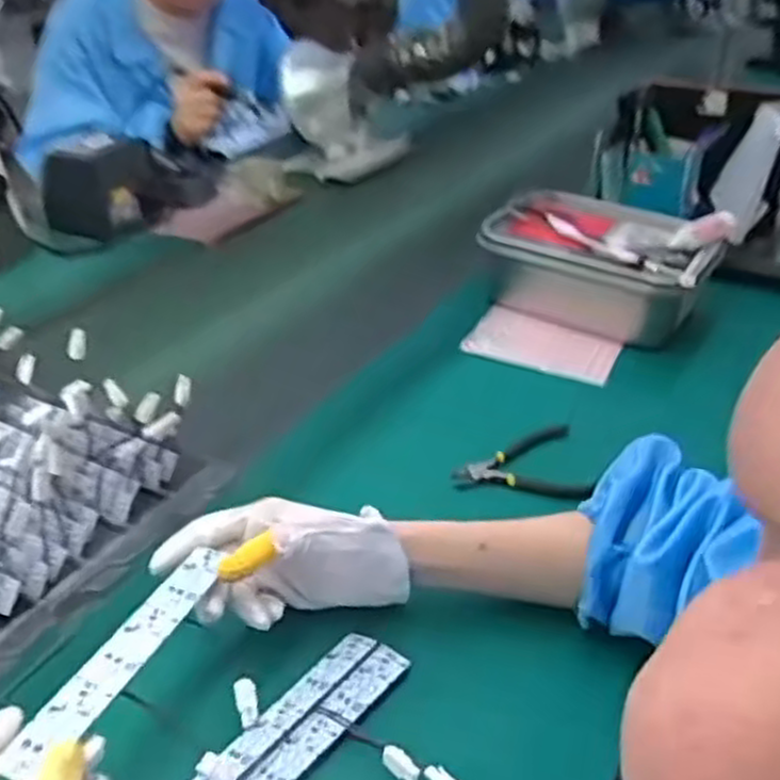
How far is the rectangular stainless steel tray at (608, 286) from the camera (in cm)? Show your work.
Endpoints: (480, 225), (700, 293)
True span ≈ 25.0 cm
Apparent span = √((700 − 480)² + (293 − 225)²) = 230 px
Focal length ≈ 830 px
Distance from the camera = focal length × true span ÷ apparent span = 830 × 25.0 ÷ 230 = 90.2 cm
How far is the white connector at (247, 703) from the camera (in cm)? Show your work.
Endpoints: (242, 677), (251, 726)
True span ≈ 3.0 cm
Apparent span = √((251 − 242)² + (726 − 677)²) = 50 px
Distance from the camera = focal length × true span ÷ apparent span = 830 × 3.0 ÷ 50 = 49.8 cm
